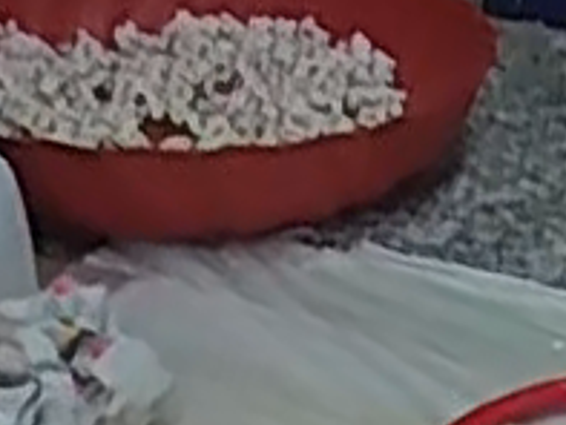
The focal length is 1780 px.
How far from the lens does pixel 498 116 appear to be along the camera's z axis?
2.588 ft

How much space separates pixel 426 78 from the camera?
0.755 m

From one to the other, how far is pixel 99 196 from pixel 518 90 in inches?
10.10

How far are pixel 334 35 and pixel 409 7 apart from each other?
4.5cm

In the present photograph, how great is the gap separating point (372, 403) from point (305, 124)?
0.186m

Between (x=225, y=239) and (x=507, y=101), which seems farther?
(x=507, y=101)

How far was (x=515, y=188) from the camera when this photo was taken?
28.32 inches

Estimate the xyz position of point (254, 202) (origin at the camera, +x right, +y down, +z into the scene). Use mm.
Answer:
(-10, -4, 649)

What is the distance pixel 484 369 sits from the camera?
1.890ft

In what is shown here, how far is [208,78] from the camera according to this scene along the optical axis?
799 mm

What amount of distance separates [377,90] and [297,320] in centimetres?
20.2

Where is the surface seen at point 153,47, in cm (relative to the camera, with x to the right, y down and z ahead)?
(-5.9, -7.6, 82.7)

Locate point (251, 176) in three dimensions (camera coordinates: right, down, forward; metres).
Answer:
(-0.011, -0.013, 0.635)

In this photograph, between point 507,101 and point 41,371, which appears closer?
point 41,371

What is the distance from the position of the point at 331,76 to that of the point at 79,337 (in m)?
0.285

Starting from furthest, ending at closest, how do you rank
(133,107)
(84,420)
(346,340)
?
(133,107) > (346,340) > (84,420)

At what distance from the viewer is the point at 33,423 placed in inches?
19.81

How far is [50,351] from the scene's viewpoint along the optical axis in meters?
0.522

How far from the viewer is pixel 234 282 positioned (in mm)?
634

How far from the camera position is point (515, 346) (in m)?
0.593

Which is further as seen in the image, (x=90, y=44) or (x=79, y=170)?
(x=90, y=44)

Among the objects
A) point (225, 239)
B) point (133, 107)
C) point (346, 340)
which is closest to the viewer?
point (346, 340)

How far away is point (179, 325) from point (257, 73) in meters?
0.228
